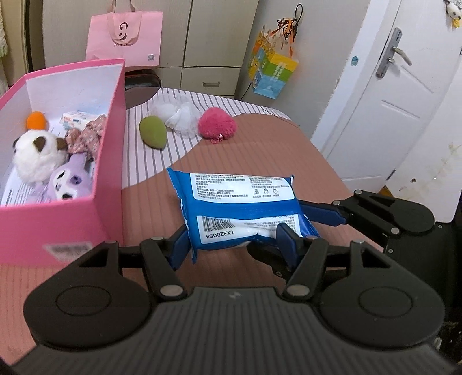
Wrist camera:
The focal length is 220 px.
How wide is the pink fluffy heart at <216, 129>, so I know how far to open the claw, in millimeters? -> About 61 millimeters.
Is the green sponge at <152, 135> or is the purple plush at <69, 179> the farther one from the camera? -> The green sponge.
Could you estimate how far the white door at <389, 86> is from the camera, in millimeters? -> About 646 millimeters.
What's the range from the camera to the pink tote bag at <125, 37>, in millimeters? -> About 643 millimeters.
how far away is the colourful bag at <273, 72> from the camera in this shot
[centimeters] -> About 73.8 centimeters.
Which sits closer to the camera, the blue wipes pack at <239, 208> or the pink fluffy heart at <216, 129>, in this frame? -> The blue wipes pack.
